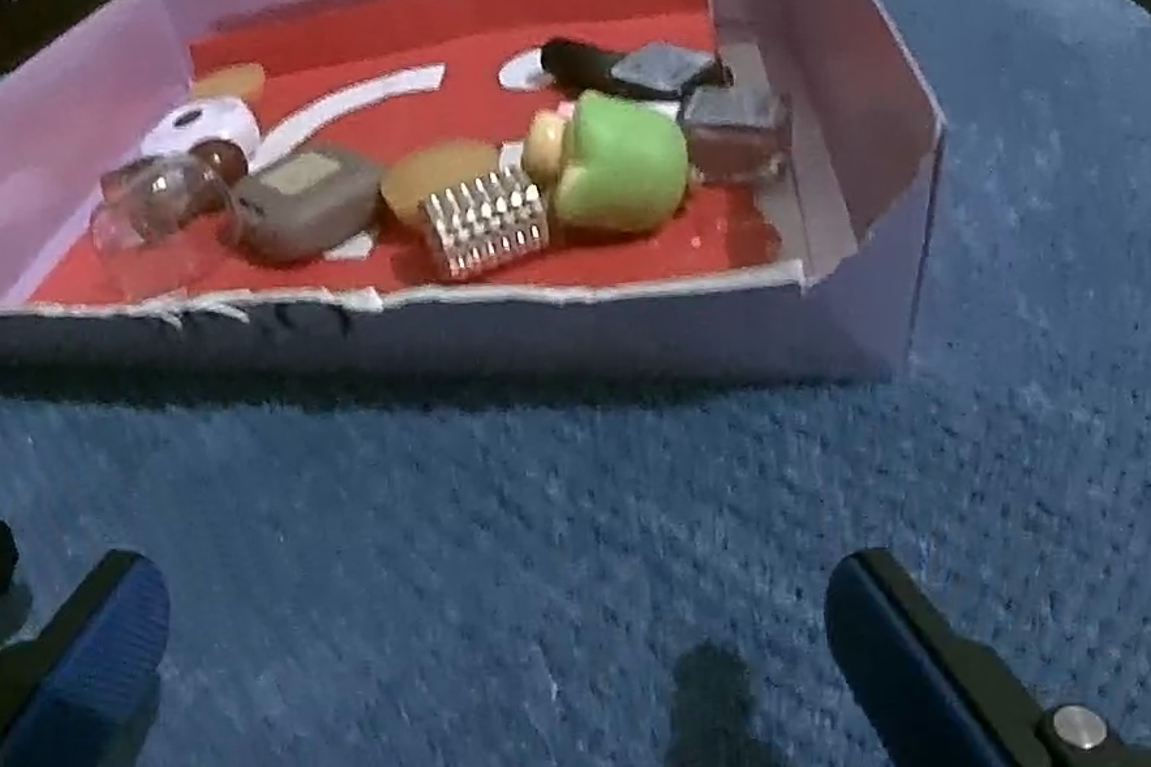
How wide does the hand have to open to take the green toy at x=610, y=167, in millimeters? 47 mm
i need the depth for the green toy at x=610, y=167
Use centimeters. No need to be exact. 21 cm
